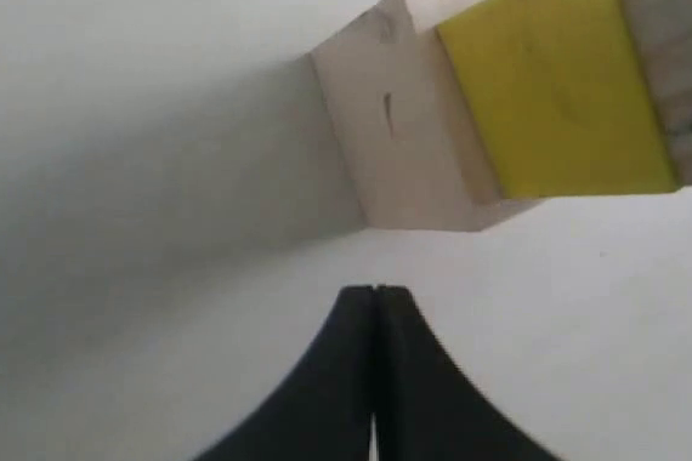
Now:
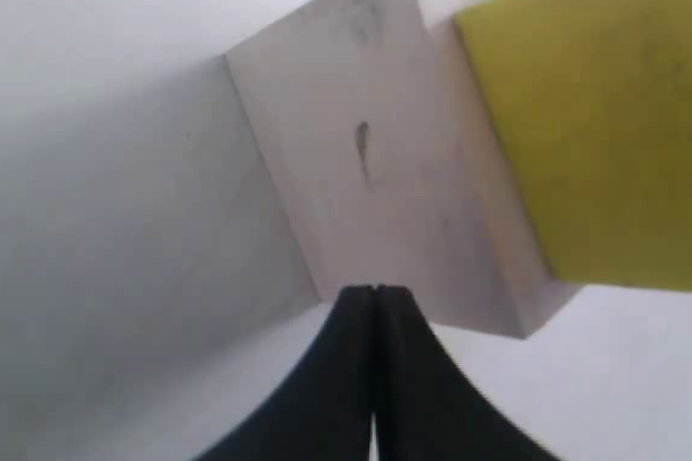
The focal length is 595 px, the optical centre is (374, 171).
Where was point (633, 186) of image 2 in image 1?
[532, 128]
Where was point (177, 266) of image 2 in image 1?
[274, 191]
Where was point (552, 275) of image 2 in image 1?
[503, 192]
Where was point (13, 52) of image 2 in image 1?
[182, 51]
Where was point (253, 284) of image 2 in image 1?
[323, 209]
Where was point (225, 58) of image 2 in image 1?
[310, 56]
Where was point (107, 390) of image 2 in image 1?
[229, 262]
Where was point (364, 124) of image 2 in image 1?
[389, 94]
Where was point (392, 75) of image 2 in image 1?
[402, 63]
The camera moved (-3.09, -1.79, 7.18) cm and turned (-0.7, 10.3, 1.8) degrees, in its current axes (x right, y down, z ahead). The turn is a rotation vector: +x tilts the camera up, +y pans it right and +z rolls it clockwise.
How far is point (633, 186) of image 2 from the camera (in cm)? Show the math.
In image 1: (532, 128)
Lens distortion: small
With the camera's turn undone = (532, 128) rotated by (0.7, -10.3, -1.8) degrees = (420, 119)
Disparity in x = 420 - 633 = -213 px
Pixels from centre = 420 - 374 = 46 px
Depth = (focal length * move right - pixels from centre * move ahead) / disparity = (595 * (-3.09) - 46 * 7.18) / (-213) = (-1838.55 - 330.28) / (-213) = -2168.83 / (-213) = 10.2 cm
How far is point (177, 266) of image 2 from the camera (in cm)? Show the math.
In image 1: (274, 191)
Lens distortion: small
With the camera's turn undone = (274, 191) rotated by (0.7, -10.3, -1.8) degrees = (160, 190)
Disparity in y = 190 - 266 = -76 px
Pixels from centre = 190 - 171 = 19 px
Depth = (focal length * move down - pixels from centre * move ahead) / disparity = (595 * (-1.79) - 19 * 7.18) / (-76) = (-1065.05 - 136.42) / (-76) = -1201.47 / (-76) = 15.8 cm
